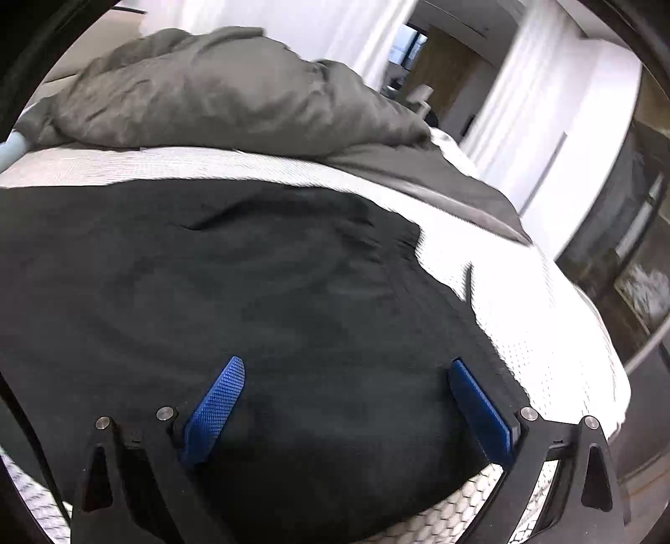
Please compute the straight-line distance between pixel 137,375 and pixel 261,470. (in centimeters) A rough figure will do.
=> About 8 centimeters
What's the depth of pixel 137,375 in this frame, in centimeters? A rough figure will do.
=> About 9 centimeters
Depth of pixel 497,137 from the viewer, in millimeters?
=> About 1396 millimeters
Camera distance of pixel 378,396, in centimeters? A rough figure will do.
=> About 12 centimeters
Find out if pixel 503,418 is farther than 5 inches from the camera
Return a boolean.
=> False
